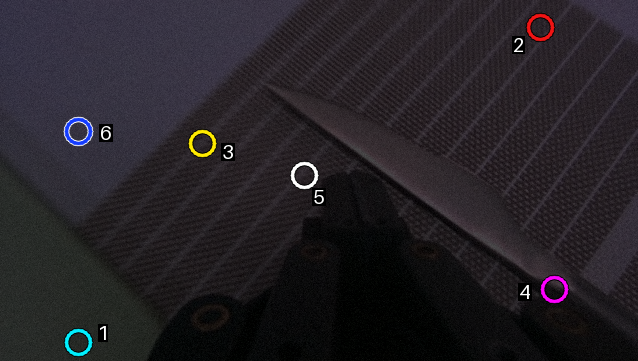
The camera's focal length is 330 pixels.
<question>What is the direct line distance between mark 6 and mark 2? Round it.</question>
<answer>Approximately 19 cm</answer>
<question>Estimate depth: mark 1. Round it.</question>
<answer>Approximately 11 cm</answer>
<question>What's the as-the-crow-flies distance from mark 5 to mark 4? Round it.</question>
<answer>Approximately 10 cm</answer>
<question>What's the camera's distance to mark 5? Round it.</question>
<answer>Approximately 12 cm</answer>
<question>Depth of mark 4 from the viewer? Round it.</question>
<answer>Approximately 11 cm</answer>
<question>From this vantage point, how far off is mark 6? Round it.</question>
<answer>Approximately 13 cm</answer>
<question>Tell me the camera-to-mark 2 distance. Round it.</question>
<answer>Approximately 14 cm</answer>
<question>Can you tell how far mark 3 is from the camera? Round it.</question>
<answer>Approximately 13 cm</answer>
